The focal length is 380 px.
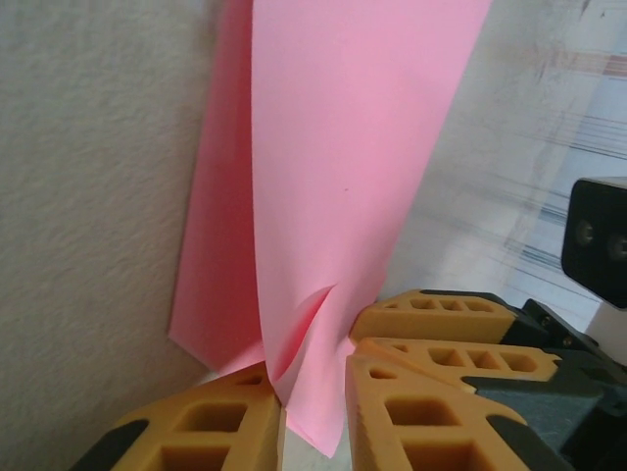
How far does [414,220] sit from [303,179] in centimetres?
8.6

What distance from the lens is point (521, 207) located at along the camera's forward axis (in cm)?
39.7

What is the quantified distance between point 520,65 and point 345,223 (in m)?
0.156

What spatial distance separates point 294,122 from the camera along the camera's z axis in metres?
0.081

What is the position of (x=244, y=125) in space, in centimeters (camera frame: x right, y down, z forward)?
(-1.2, -2.0, 7.1)

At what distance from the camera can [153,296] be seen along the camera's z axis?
71 mm

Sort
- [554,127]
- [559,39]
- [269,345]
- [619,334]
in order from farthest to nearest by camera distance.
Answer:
[554,127] > [559,39] > [619,334] > [269,345]

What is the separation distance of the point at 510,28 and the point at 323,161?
0.430 ft

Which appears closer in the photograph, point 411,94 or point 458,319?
point 411,94

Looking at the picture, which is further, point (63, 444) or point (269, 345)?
point (269, 345)

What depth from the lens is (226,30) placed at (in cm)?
6.1

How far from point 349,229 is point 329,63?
0.162 feet

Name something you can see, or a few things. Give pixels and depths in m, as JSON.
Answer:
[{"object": "paper", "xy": [333, 177], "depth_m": 0.099}]

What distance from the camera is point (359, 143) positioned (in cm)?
10.4

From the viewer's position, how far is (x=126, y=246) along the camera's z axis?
0.205ft

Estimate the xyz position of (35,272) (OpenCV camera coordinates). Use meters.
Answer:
(-0.038, 0.006, 0.053)

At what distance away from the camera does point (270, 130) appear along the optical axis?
7.7 cm

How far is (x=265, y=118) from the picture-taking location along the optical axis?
74 mm
